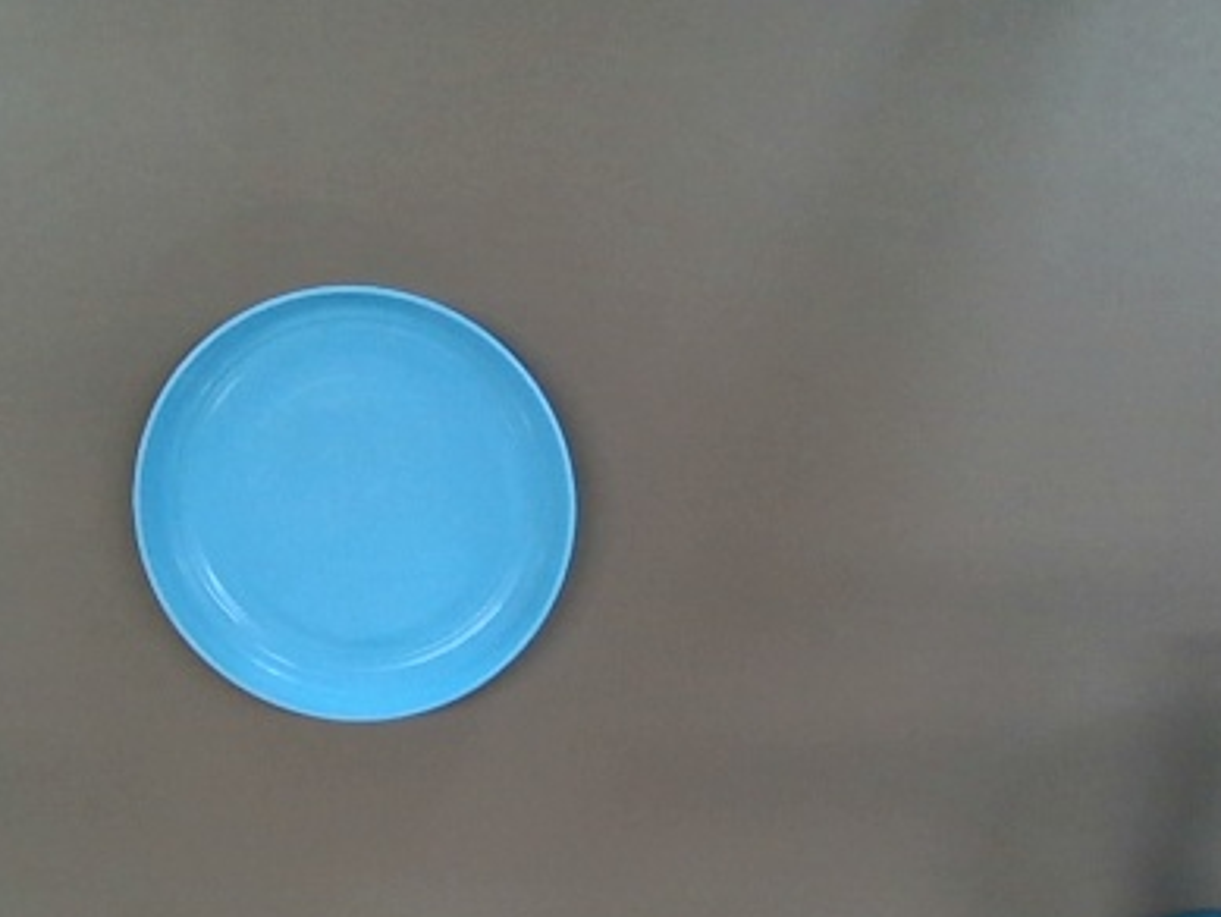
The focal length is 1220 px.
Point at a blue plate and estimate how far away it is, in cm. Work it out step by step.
Location: (356, 482)
Edge pixels: (136, 504), (572, 504)
Span in the image = 572 - 136 = 436 px
Real span ≈ 20.1 cm
Distance from the camera = focal length · real span / span in the image = 1220 · 20.1 / 436 = 56.2 cm
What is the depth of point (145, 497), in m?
0.558
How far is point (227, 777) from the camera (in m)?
0.608
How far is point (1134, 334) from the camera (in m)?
0.558
